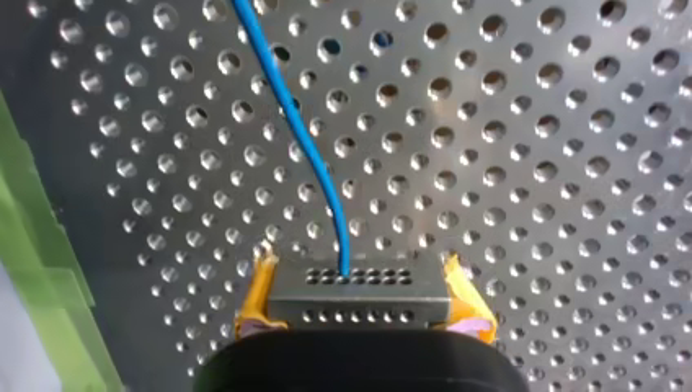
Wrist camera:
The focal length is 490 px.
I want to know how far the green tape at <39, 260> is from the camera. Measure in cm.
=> 25.5
